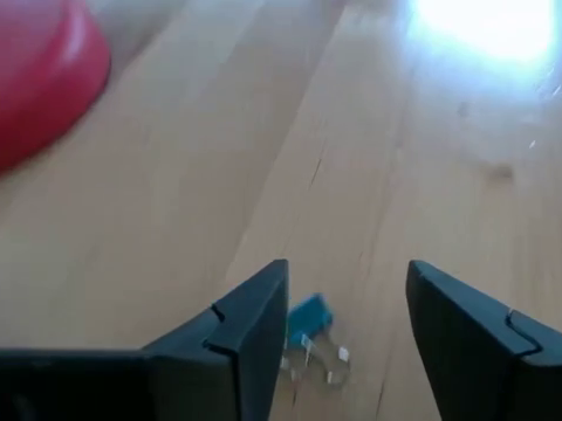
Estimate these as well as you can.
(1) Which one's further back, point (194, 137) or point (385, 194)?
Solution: point (194, 137)
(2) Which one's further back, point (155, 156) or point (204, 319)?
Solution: point (155, 156)
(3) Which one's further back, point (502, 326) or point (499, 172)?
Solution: point (499, 172)
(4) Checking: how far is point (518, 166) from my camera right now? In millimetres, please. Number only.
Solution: 144
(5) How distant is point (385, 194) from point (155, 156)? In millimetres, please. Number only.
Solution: 95
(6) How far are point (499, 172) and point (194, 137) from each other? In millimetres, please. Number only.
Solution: 126
